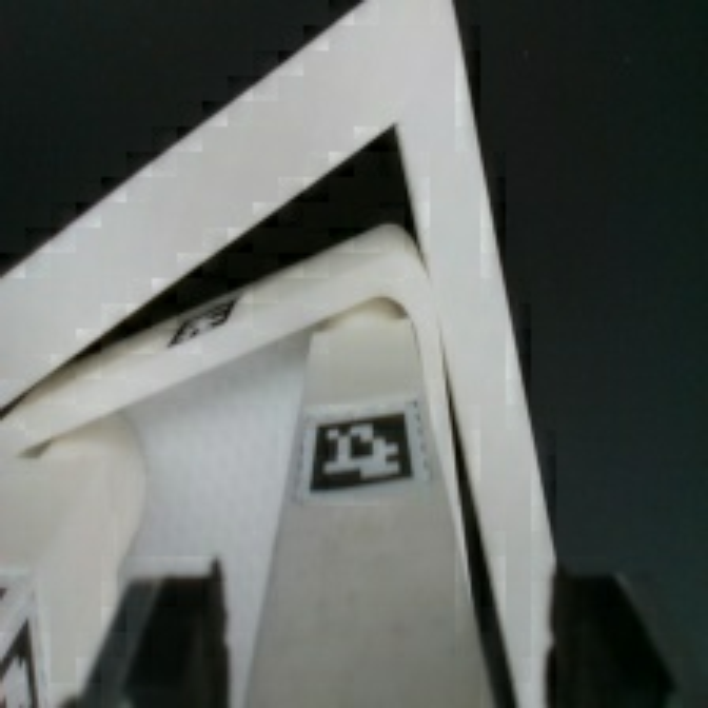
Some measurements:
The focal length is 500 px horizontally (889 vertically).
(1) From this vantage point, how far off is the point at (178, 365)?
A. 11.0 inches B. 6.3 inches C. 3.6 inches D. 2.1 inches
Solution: B. 6.3 inches
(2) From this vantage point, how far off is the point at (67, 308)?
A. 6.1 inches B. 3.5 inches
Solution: A. 6.1 inches
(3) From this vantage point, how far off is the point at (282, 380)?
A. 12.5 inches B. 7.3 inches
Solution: B. 7.3 inches
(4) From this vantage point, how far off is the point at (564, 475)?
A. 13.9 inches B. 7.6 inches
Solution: B. 7.6 inches
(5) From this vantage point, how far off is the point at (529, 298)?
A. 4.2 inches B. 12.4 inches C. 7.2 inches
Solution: C. 7.2 inches
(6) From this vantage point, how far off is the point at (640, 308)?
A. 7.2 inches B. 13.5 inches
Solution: A. 7.2 inches
